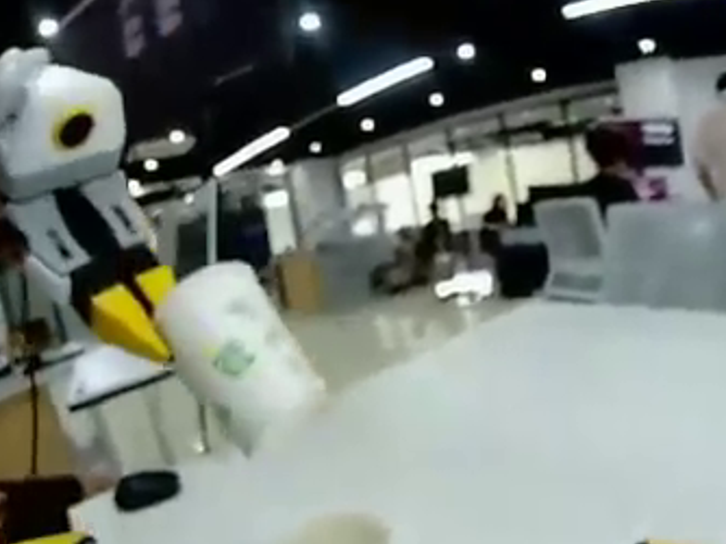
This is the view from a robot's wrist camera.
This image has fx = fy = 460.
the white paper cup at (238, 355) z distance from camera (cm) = 21
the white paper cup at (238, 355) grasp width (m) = 0.06
